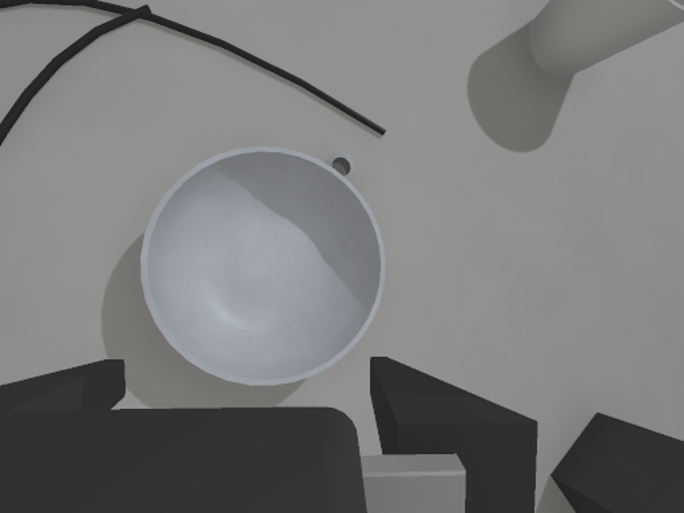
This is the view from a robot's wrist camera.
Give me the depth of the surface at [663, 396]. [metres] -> 0.300 m
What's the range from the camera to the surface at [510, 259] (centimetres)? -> 26.5 cm
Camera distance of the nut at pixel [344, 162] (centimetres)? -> 22.4 cm
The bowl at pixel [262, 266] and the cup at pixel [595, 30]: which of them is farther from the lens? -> The cup
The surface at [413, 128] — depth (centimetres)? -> 25.0 cm
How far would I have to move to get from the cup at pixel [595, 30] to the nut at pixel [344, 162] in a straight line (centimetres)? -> 22.0 cm
